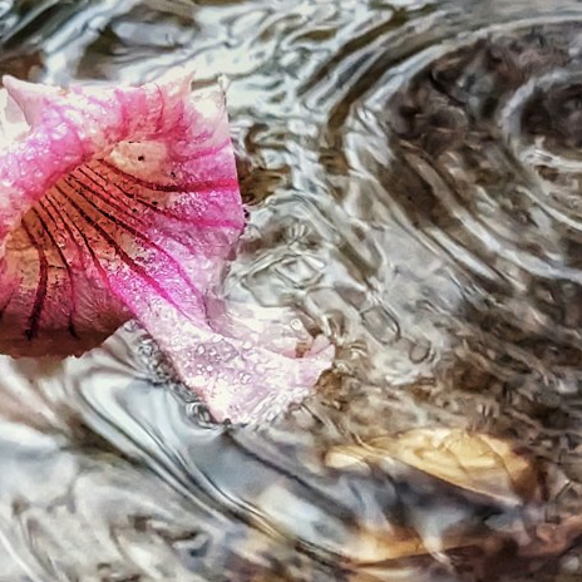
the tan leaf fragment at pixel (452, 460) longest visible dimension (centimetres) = 2.6
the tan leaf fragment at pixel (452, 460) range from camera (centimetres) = 23.2
